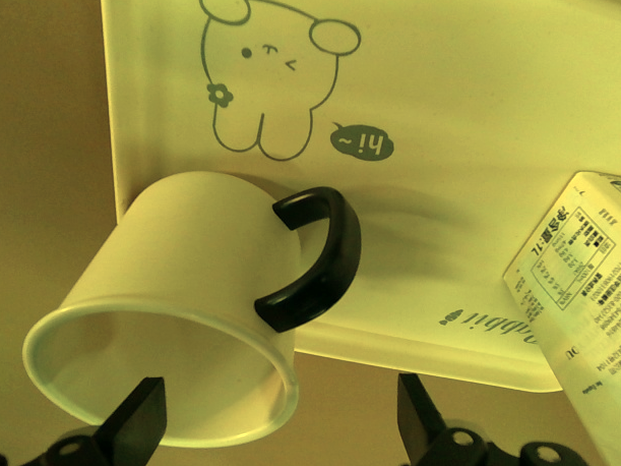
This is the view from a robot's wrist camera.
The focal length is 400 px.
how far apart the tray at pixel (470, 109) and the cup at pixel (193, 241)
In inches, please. 4.8
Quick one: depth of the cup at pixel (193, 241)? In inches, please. 5.6
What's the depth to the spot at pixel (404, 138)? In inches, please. 6.7
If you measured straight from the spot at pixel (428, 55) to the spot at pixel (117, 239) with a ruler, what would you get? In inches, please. 5.4
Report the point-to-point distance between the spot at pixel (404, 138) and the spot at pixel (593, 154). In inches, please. 3.2
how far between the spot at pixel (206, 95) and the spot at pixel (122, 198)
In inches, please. 2.6
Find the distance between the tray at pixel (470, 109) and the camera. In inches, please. 6.3
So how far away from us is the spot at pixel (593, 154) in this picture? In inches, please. 6.7
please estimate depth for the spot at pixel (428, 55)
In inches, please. 5.8
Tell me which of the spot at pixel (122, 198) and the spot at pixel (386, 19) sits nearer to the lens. spot at pixel (386, 19)
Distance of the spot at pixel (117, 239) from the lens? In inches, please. 5.9
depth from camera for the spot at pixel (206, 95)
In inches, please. 6.3
